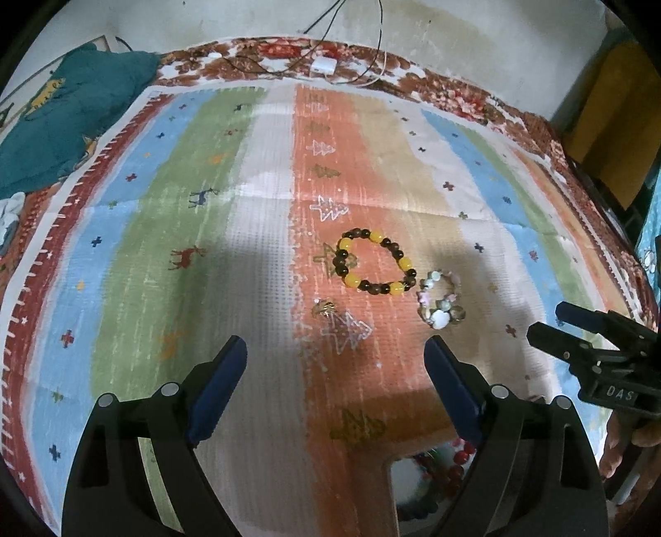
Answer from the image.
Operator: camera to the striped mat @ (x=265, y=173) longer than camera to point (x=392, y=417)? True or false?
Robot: true
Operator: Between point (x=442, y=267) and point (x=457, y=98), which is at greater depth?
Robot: point (x=457, y=98)
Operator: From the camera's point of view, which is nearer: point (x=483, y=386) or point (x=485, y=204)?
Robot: point (x=483, y=386)
